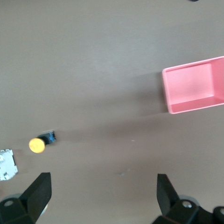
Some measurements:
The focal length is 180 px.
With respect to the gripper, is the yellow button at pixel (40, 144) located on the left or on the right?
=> Left
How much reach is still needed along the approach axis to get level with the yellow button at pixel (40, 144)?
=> 28.6 centimeters
